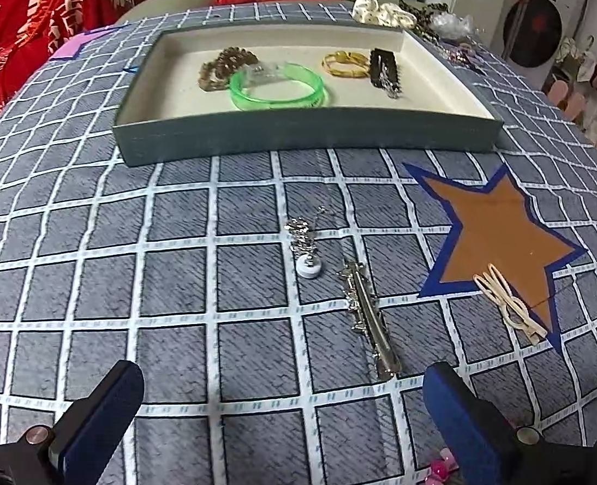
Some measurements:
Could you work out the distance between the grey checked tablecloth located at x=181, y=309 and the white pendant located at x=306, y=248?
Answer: The distance of the grey checked tablecloth located at x=181, y=309 from the white pendant located at x=306, y=248 is about 7.1 cm.
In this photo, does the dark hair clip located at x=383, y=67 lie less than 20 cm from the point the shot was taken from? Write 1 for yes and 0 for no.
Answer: 0
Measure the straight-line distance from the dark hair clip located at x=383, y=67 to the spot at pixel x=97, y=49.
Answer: Going straight from the dark hair clip located at x=383, y=67 to the spot at pixel x=97, y=49 covers 39.4 cm.
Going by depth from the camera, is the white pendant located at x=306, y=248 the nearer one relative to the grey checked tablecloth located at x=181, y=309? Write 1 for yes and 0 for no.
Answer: 0
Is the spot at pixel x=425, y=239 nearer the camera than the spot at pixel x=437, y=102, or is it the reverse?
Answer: Of the spot at pixel x=425, y=239 and the spot at pixel x=437, y=102, nearest the camera position is the spot at pixel x=425, y=239.
